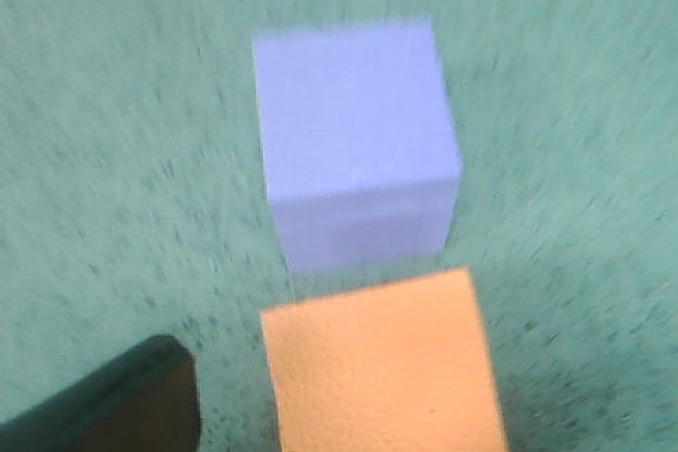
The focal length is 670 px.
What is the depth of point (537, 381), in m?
0.24
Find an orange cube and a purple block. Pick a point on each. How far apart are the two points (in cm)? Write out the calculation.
Orange cube: at (393, 432), depth ≈ 17.4 cm
Purple block: at (360, 154), depth ≈ 21.1 cm
Offset in the image plane ≈ 7.7 cm
Depth offset = 21.1 − 17.4 = 3.7 cm
Straight-line distance = √(offset in the image plane² + depth offset²) = √(7.7² + 3.7²) = 8.5 cm
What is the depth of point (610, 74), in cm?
31.0
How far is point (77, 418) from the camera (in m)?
0.08
